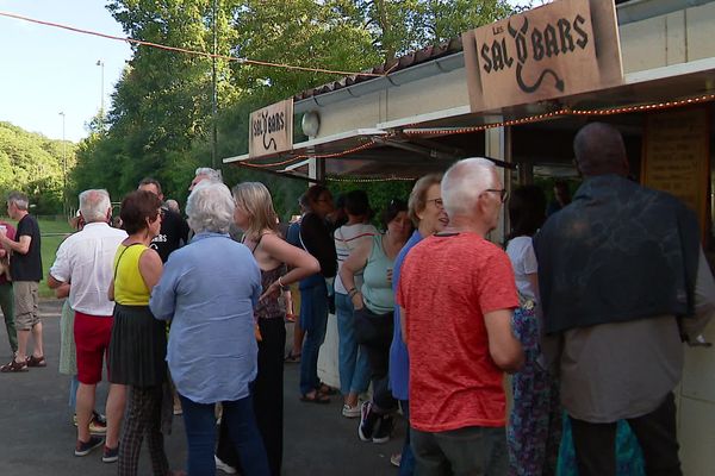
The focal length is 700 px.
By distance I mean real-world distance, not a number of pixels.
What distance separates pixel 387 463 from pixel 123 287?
198 centimetres

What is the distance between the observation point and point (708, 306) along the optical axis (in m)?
2.34

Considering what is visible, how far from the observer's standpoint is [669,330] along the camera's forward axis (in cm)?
236

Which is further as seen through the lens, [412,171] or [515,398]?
[412,171]

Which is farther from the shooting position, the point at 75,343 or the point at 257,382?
the point at 75,343

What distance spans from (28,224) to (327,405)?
3.64 meters

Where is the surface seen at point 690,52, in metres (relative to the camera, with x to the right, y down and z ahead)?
(1.81, -1.01, 3.79)

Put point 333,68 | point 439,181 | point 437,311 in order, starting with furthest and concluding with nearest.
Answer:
point 333,68
point 439,181
point 437,311

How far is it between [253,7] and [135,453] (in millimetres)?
22722

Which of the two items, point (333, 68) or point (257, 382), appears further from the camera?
point (333, 68)

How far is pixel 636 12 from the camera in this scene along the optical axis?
3.94 m

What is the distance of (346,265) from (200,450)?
1.73 metres

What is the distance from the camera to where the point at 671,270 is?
2312mm

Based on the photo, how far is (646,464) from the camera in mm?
2646

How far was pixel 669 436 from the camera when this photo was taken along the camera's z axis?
2574mm

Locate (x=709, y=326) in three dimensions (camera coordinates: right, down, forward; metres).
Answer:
(1.61, 0.41, 3.19)

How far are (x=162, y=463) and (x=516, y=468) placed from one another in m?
2.00

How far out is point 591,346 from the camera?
7.79 ft

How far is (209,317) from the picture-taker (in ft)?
10.3

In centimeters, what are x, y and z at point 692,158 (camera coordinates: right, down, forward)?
(213, -50, 441)

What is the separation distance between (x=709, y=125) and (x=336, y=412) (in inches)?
133

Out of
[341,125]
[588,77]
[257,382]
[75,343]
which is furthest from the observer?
[341,125]

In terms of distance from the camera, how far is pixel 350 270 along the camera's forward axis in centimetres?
460
